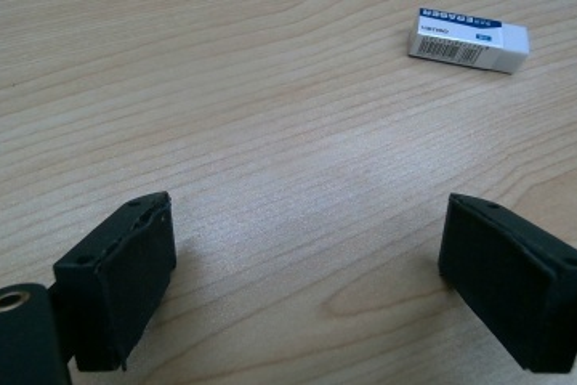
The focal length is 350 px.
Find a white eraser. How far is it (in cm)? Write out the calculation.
Pixel: (454, 37)
Endpoints: (412, 30), (527, 51)
Size in the image = √((527 - 412)² + (51 - 30)²) = 117 px
Actual size ≈ 4.4 cm
Depth = focal length × actual size / size in the image = 350 × 4.4 / 117 = 13.2 cm
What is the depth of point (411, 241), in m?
0.107
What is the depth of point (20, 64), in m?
0.143
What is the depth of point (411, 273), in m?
0.102
